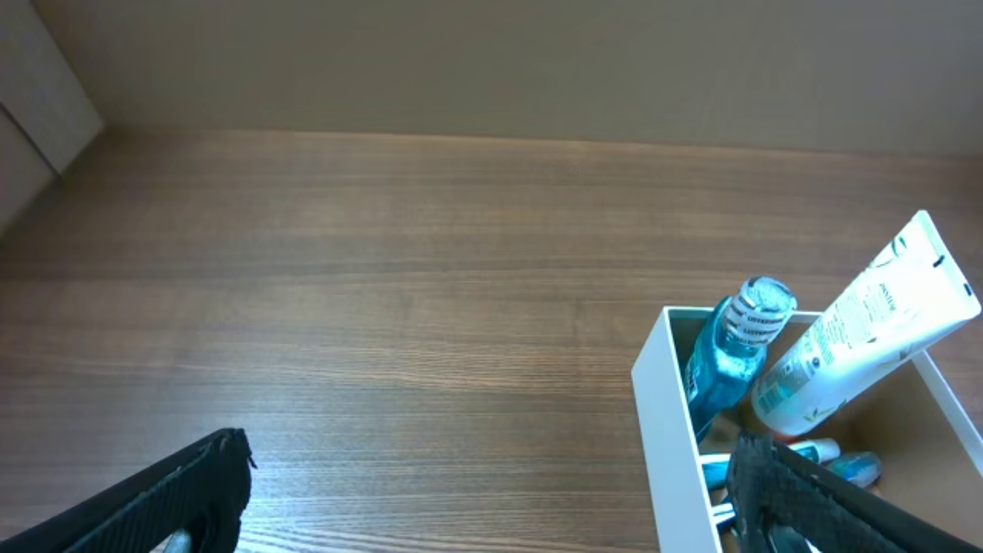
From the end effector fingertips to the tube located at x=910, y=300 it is 301mm.
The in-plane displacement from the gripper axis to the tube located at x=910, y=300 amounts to 237mm right and 62mm down.
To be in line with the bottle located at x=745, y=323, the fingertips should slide 151mm right.
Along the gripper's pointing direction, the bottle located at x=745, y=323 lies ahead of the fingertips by 184mm.
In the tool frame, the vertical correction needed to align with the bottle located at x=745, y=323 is 82mm down.
